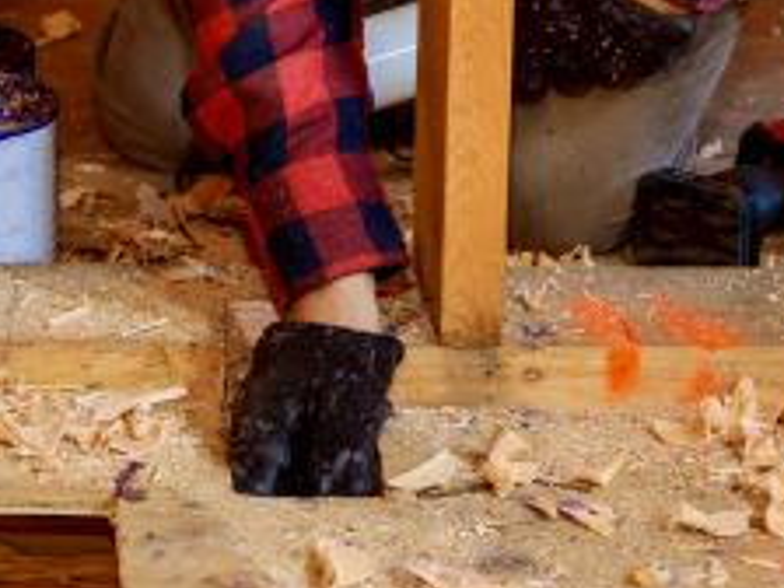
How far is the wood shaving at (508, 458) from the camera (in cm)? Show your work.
Edges: (498, 431), (525, 486)
Physical size: about 4.1 cm
Size in pixels = sqrt((525 - 498)^2 + (486 - 431)^2) = 61 px
Focal length: about 4690 px
Depth = focal length * physical size / size in pixels = 4690 * 4.1 / 61 = 315.2 cm
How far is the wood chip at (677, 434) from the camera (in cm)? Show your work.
Edges: (647, 429), (702, 437)
Physical size: about 3.8 cm
Size in pixels = sqrt((702 - 647)^2 + (437 - 429)^2) = 56 px
Depth = focal length * physical size / size in pixels = 4690 * 3.8 / 56 = 318.2 cm
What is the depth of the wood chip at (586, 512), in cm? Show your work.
Edges: (557, 501), (616, 525)
Physical size: about 4.0 cm
Size in pixels = sqrt((616 - 557)^2 + (525 - 501)^2) = 64 px
Depth = focal length * physical size / size in pixels = 4690 * 4.0 / 64 = 293.1 cm
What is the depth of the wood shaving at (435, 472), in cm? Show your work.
Edges: (388, 480), (477, 466)
Physical size: about 5.9 cm
Size in pixels = sqrt((477 - 388)^2 + (480 - 466)^2) = 90 px
Depth = focal length * physical size / size in pixels = 4690 * 5.9 / 90 = 307.5 cm
